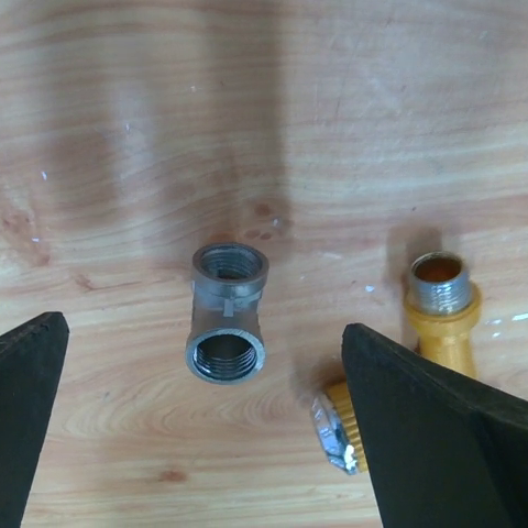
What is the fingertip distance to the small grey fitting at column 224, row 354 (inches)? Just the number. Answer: 0.6
